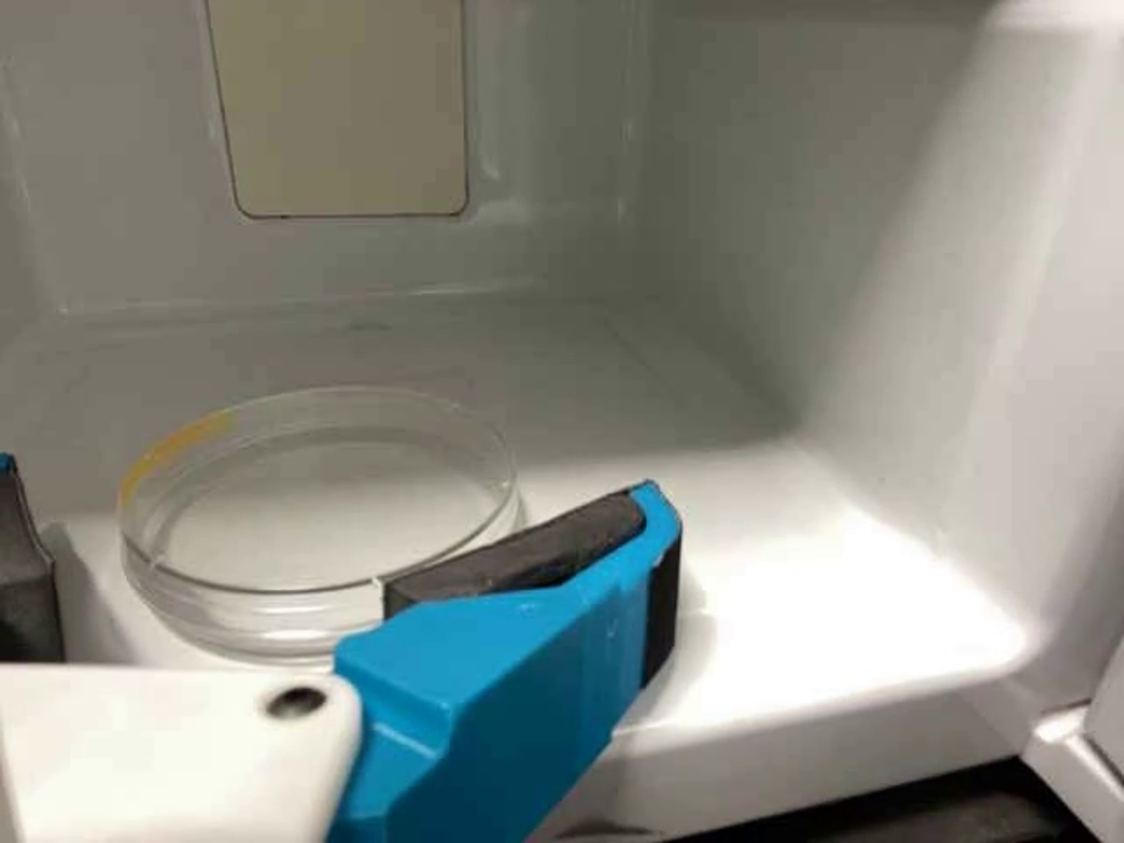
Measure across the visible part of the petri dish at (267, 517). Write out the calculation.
True span: about 10.6 cm
Edges: (155, 612), (451, 404)
Span in the image = sqrt((451 - 155)^2 + (612 - 404)^2) = 362 px
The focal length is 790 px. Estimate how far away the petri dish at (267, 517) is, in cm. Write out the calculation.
Distance = focal length * true span / span in the image = 790 * 10.6 / 362 = 23.1 cm
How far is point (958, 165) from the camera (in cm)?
19.0
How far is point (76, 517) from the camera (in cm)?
22.6
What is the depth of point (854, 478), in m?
0.242
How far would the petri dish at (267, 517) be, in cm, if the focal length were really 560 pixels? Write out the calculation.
Distance = focal length * true span / span in the image = 560 * 10.6 / 362 = 16.4 cm
